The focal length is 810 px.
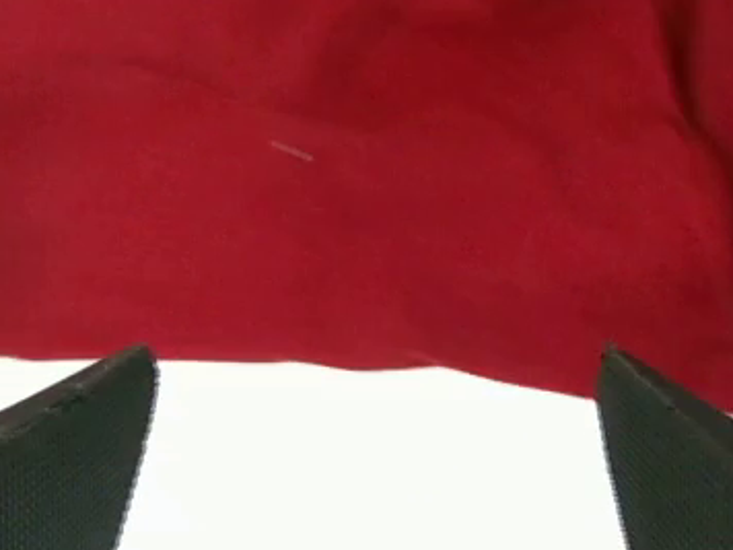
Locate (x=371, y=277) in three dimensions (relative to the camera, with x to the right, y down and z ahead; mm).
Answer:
(2, 1, 318)

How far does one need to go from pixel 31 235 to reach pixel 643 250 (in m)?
0.285

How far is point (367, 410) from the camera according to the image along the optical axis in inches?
13.13

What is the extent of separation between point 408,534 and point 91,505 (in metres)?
0.222

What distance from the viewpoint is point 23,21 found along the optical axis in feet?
1.308

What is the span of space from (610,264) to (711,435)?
18.9cm

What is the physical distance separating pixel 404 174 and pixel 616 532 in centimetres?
15.5

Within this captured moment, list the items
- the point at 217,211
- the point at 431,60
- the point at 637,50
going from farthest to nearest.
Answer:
1. the point at 217,211
2. the point at 431,60
3. the point at 637,50

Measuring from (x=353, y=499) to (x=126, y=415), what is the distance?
212 millimetres

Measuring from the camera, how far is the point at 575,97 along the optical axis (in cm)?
28.5

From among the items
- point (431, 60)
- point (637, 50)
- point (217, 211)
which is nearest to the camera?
point (637, 50)

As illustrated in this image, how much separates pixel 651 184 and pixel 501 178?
0.176 feet

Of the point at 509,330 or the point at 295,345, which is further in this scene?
the point at 295,345

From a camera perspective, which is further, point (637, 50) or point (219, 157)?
point (219, 157)

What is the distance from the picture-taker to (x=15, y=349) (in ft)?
1.339

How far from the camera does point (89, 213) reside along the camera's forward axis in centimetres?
37.9

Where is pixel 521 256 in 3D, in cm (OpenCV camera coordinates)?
(5.7, -0.7, 29.4)

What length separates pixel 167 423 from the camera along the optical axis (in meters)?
0.375

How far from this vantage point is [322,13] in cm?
32.7

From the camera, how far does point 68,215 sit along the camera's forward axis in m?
0.386

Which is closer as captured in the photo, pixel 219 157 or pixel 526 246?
pixel 526 246

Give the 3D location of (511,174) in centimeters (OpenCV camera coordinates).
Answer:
(5.4, -3.7, 29.5)

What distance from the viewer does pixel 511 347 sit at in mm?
299
